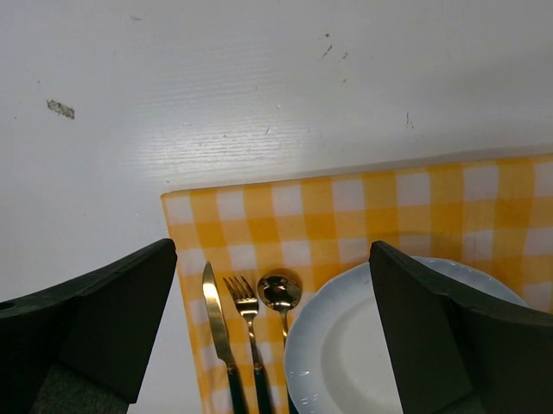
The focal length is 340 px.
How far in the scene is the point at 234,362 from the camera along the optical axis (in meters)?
0.34

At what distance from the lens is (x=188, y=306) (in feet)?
1.10

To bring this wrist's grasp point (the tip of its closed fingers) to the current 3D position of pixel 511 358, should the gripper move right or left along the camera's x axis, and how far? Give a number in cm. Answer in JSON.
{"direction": "right", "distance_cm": 4.2}

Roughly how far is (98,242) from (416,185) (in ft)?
1.02

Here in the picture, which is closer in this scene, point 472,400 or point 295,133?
point 472,400

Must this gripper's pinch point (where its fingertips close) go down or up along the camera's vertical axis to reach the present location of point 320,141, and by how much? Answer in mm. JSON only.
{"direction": "up", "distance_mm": 72}

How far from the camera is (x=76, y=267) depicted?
0.36m

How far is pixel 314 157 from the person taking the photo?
29.0cm

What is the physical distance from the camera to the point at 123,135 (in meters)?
0.32

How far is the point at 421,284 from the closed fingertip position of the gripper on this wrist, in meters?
0.07

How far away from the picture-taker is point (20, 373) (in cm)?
6.6

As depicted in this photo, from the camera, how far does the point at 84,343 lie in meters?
0.09

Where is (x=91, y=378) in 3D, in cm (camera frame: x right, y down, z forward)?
(-5.1, 4.6, 8.9)

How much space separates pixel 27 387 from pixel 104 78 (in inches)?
12.03

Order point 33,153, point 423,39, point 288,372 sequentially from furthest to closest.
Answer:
1. point 33,153
2. point 288,372
3. point 423,39

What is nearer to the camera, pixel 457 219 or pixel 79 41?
pixel 457 219

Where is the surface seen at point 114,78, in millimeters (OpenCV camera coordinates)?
(-155, -116, 307)

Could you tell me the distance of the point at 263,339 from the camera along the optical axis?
1.086 ft

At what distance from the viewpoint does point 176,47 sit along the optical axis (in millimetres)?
291

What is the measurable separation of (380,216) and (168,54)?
229mm

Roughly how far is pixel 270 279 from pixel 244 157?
11.0 cm

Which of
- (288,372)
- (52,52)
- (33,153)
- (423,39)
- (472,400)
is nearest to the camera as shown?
(472,400)

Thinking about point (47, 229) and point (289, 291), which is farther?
point (47, 229)

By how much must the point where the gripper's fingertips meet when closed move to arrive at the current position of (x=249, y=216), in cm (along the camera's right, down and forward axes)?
(-2.5, -0.9, 14.8)

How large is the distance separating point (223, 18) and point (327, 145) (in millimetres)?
137

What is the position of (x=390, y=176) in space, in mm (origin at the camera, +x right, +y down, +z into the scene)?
(84, -22, 267)

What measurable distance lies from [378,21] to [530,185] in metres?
0.17
